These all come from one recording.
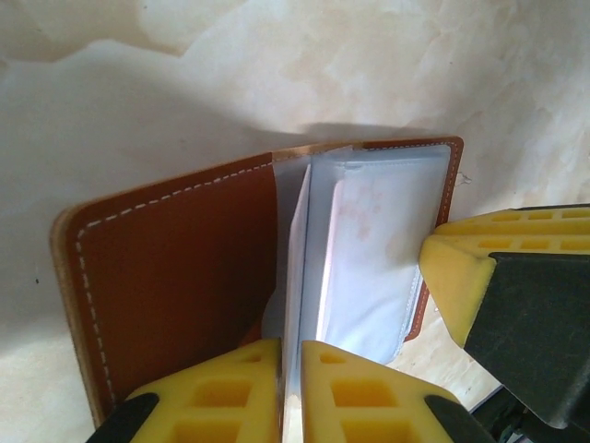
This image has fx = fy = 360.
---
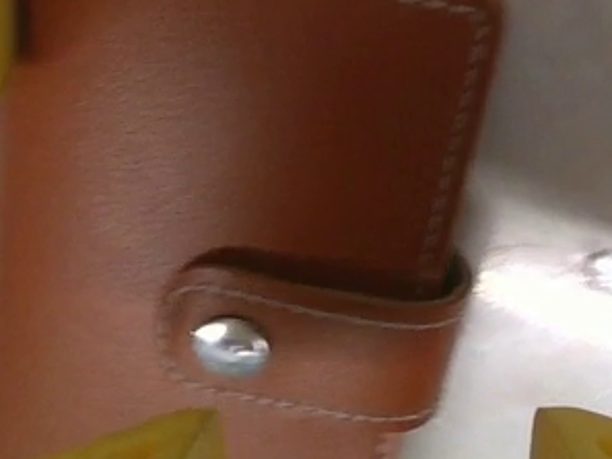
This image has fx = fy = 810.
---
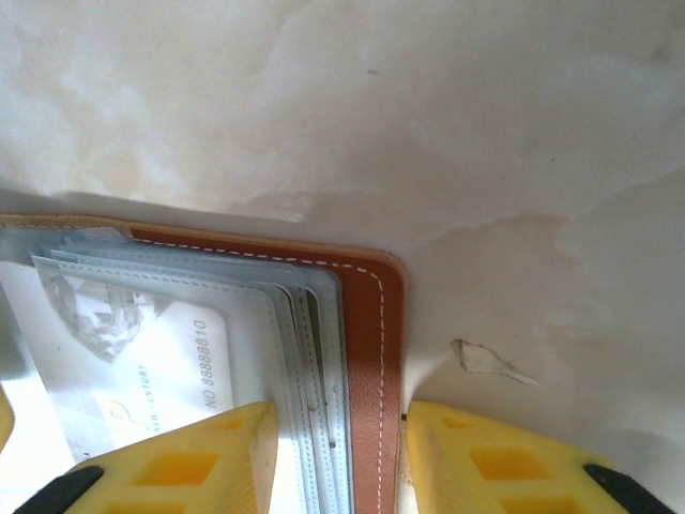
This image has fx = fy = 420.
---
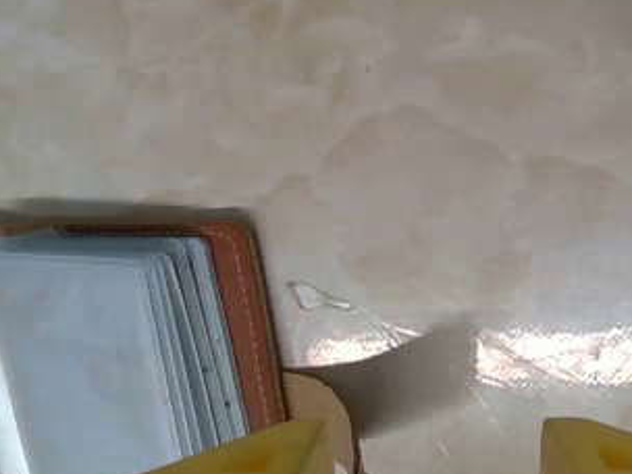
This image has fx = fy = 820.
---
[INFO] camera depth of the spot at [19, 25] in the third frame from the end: 107 mm
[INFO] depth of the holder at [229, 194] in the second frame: 110 mm
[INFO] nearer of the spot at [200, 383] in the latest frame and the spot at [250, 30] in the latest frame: The spot at [250, 30] in the latest frame
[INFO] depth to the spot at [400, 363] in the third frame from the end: 113 mm
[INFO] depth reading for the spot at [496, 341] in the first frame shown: 117 mm
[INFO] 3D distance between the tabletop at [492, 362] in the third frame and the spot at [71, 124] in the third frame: 95 mm
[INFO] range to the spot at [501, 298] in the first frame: 113 mm
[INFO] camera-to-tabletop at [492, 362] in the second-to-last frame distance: 79 mm
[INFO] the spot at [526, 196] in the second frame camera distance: 121 mm
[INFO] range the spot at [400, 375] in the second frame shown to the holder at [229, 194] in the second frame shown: 34 mm
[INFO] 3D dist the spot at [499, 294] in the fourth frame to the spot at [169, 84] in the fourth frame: 93 mm
